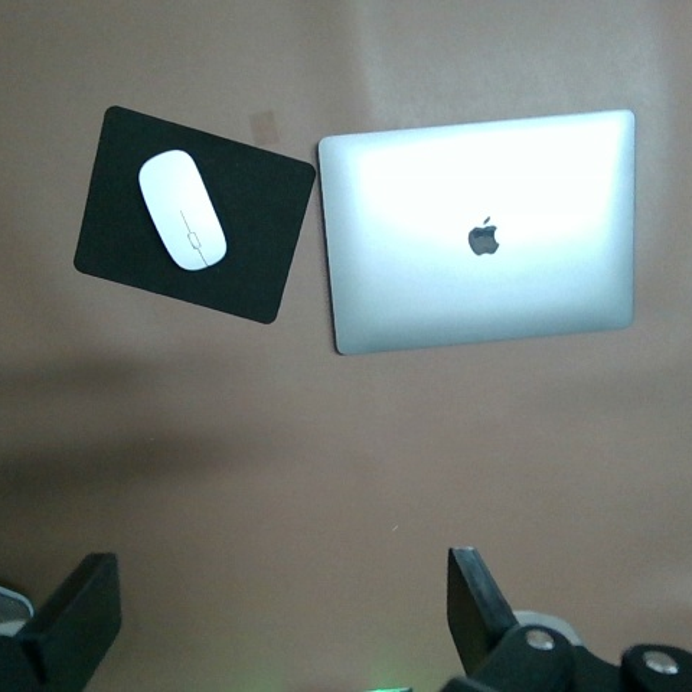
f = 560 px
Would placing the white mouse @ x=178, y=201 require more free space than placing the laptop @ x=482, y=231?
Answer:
no
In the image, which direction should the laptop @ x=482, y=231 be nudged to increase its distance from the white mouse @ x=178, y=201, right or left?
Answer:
right
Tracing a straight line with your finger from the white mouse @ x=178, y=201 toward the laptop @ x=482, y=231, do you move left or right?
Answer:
right
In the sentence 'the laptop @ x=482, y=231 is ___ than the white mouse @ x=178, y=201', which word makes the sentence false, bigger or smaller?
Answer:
smaller
